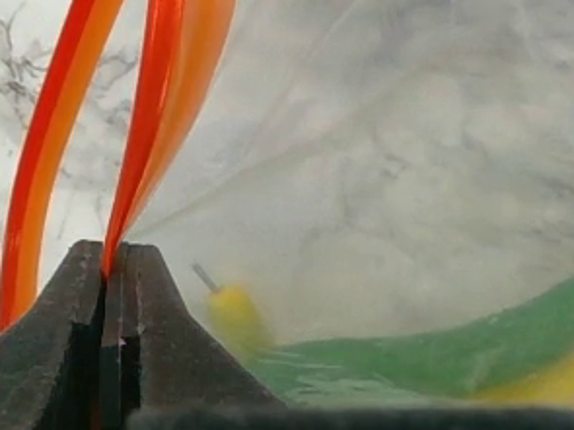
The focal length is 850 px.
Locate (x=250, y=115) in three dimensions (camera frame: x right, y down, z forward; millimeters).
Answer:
(-18, -46, 388)

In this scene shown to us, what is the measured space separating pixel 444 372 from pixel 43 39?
27.0cm

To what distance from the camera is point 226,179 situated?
0.390 m

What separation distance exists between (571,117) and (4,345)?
0.278 m

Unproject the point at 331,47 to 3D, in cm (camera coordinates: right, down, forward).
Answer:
(1.8, -7.3, 37.3)

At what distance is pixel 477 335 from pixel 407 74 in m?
0.108

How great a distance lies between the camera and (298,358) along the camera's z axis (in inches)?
14.30

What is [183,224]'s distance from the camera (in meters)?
0.398

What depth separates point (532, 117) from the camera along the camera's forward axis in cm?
33.6

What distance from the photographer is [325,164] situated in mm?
370

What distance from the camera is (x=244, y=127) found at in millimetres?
389

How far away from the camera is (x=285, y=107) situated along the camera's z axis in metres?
0.380

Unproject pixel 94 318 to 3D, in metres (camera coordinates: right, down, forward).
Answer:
(-0.025, 0.013, 0.107)

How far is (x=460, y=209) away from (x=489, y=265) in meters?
0.024

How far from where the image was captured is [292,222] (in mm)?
374

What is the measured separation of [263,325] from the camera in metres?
0.376
